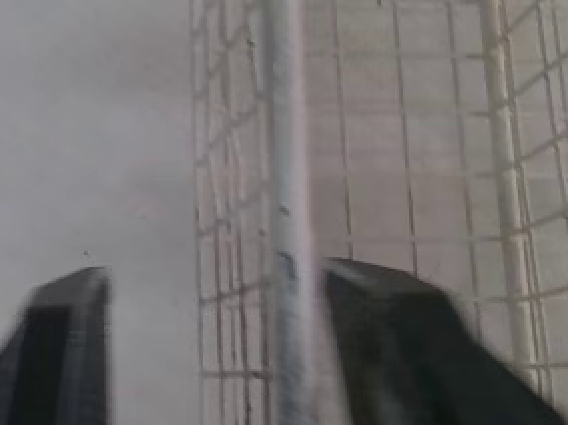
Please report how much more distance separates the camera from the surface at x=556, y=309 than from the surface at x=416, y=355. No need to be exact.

5 inches

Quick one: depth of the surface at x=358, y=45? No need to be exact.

8 inches

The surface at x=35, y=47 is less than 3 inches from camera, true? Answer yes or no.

no

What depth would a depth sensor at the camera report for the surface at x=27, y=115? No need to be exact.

7 inches

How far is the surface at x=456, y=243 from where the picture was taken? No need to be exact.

8 inches

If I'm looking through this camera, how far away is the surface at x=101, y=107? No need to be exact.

7 inches

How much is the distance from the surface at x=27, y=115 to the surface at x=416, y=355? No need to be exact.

5 inches

